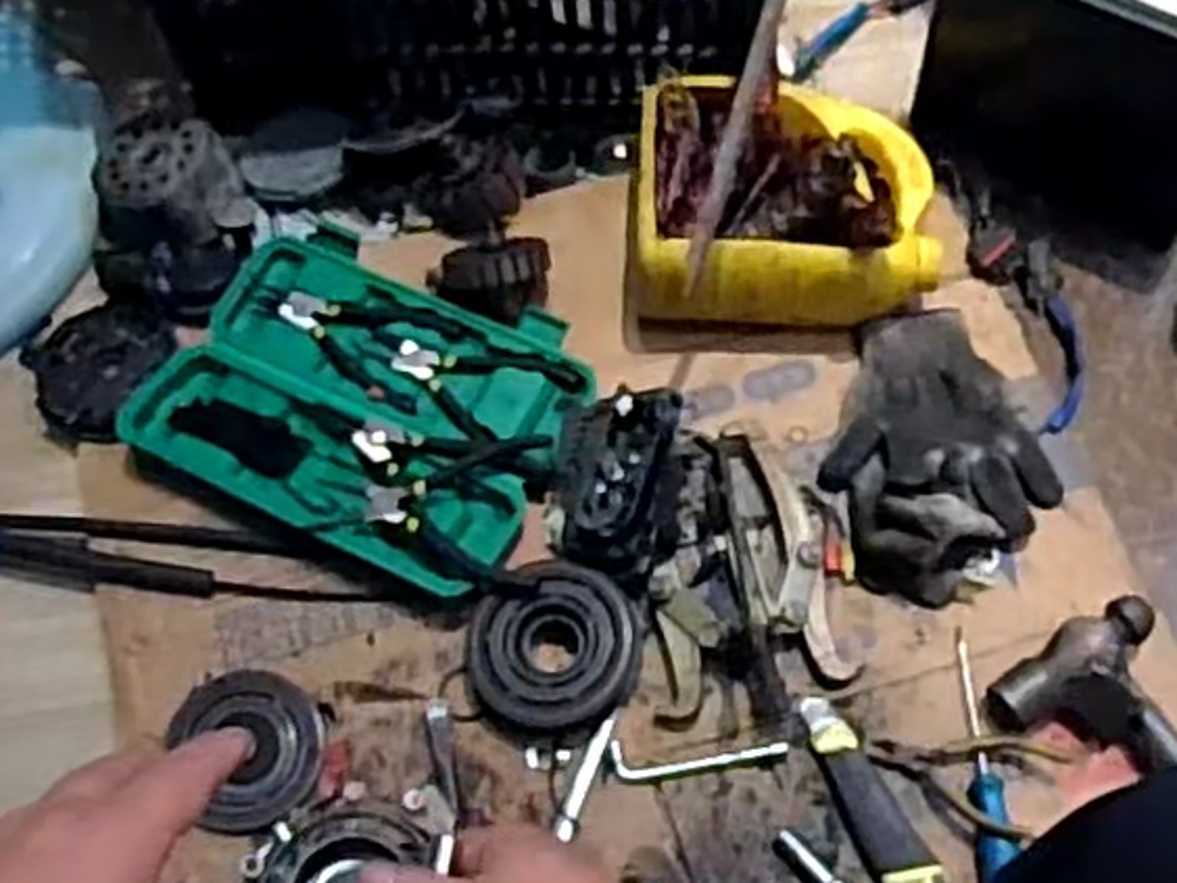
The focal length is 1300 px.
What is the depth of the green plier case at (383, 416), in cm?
93.5
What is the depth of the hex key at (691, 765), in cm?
84.9
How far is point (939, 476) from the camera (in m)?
0.877
